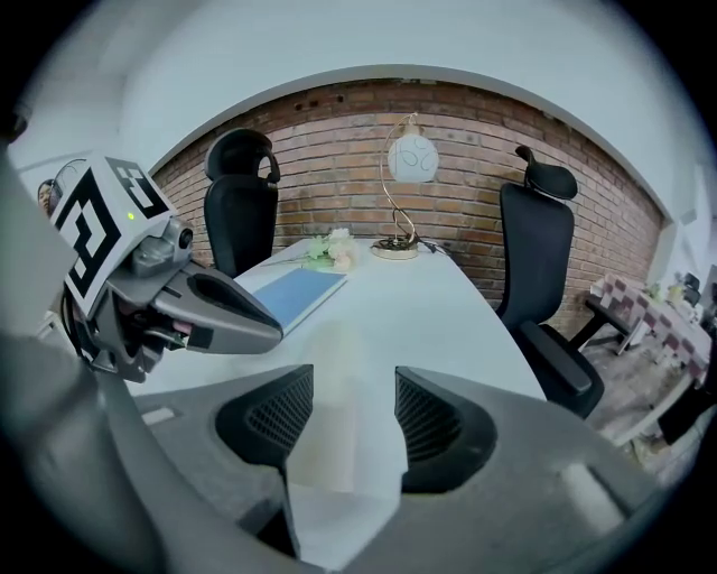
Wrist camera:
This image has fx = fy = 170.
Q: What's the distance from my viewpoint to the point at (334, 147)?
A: It's about 59.8 centimeters away.
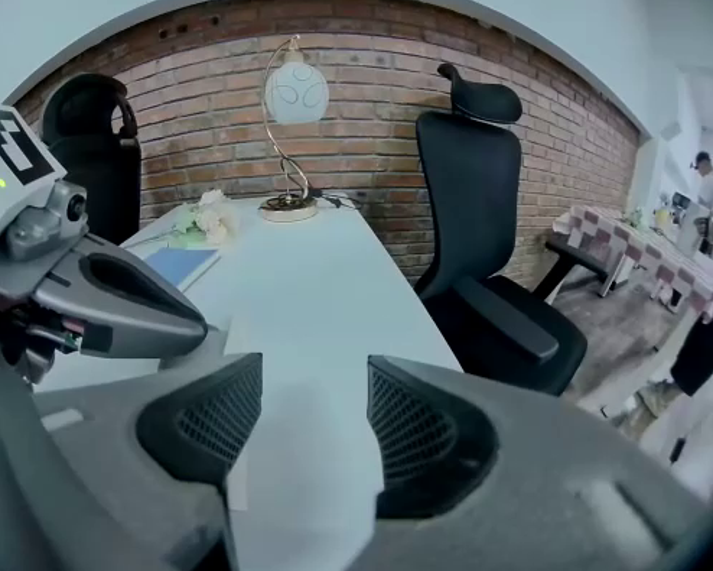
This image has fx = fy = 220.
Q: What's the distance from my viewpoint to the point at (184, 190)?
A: It's about 57.5 centimeters away.
